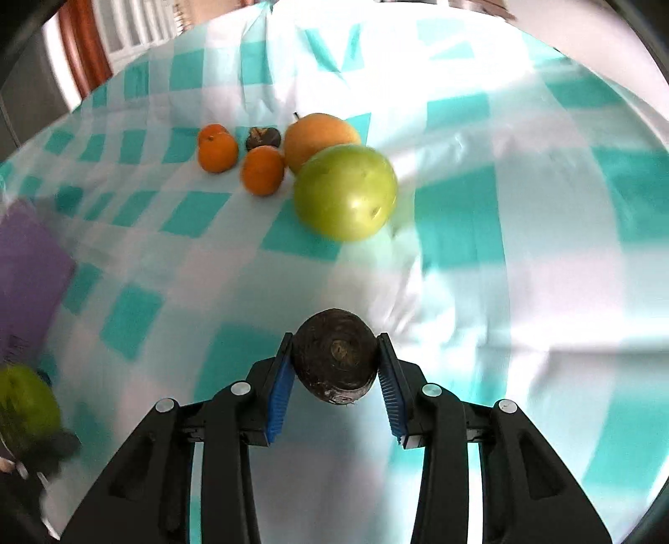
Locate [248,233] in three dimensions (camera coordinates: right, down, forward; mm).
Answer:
(-64, -32, 180)

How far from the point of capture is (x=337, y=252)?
16.4 centimetres

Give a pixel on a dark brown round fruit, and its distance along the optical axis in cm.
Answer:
(335, 356), 10.2 cm

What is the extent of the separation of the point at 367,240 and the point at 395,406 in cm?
10.7

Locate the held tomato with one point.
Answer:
(25, 404)

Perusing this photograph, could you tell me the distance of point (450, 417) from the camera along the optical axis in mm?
62

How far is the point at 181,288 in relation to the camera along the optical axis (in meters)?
0.158

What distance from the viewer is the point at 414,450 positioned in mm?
100

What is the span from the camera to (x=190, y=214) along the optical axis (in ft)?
0.650

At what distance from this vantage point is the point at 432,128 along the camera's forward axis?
17.2 cm

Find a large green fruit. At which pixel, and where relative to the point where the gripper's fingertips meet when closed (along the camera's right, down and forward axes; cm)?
(345, 191), offset (0.4, -8.5, 1.0)

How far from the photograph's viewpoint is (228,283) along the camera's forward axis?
0.520ft

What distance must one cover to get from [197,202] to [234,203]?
4.2cm

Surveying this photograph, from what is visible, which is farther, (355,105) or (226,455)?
(355,105)

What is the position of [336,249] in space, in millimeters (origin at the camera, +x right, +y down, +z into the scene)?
(1, -18, 166)

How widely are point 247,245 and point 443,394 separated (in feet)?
0.502

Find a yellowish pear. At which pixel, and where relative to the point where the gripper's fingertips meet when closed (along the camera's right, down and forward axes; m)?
[320, 136], offset (-0.012, -0.139, 0.038)

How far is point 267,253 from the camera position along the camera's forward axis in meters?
0.169

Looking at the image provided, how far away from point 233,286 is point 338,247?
73 millimetres

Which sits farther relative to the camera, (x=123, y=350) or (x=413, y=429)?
(x=123, y=350)

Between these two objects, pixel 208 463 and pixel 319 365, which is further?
pixel 319 365
